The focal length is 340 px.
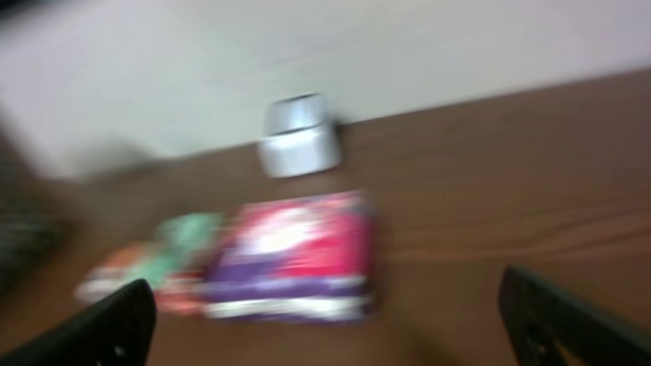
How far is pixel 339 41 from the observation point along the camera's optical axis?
0.56 m

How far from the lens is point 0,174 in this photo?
500 millimetres

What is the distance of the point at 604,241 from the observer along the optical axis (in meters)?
0.28

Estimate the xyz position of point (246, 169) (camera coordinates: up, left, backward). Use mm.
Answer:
(24, 138, -597)

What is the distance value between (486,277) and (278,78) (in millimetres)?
481

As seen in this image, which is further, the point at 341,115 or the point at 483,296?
the point at 341,115

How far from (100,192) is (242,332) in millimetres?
604

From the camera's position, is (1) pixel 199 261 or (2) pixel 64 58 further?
(2) pixel 64 58

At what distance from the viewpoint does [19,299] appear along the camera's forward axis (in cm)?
47.0

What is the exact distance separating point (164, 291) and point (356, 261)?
0.19 m

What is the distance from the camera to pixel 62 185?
0.87 metres

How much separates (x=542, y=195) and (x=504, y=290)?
29.1 cm

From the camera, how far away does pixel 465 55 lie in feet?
1.73

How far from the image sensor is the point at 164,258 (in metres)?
0.37

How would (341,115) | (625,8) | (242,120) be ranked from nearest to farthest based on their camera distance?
1. (625,8)
2. (341,115)
3. (242,120)

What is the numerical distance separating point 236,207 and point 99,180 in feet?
1.70

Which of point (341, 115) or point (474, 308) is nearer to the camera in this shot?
point (474, 308)

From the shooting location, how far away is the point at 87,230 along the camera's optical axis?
1.937ft

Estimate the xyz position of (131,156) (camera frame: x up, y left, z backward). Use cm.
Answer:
(6.4, 47.1, -81.6)

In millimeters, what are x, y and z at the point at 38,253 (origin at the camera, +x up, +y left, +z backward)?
(-116, 471, -548)

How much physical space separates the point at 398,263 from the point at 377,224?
63 millimetres

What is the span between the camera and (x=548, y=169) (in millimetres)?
364

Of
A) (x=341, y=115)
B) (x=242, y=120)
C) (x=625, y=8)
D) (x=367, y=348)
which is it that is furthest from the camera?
(x=242, y=120)
